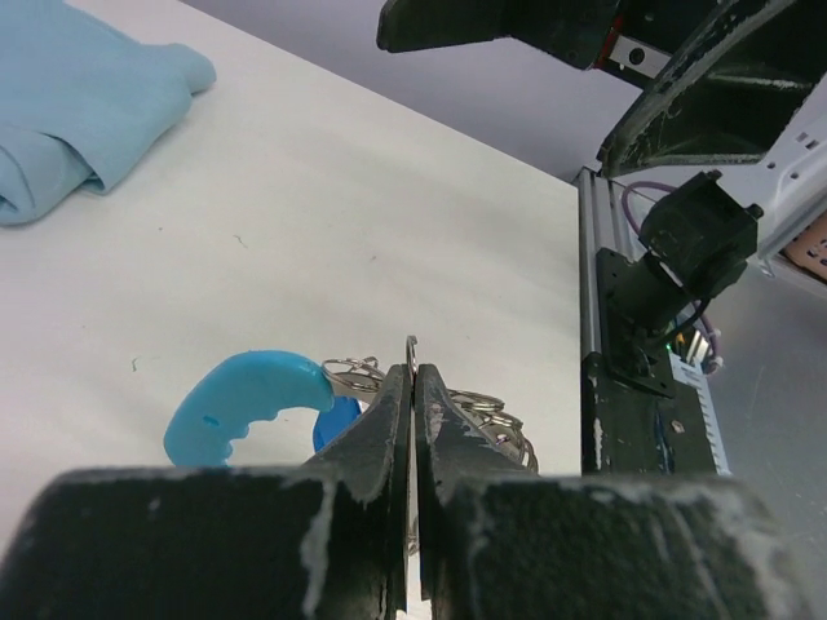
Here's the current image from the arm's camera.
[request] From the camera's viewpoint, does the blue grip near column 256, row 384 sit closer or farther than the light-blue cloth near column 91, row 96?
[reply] closer
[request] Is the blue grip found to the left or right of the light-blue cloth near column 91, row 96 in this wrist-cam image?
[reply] right
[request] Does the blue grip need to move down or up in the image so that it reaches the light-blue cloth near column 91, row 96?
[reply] up
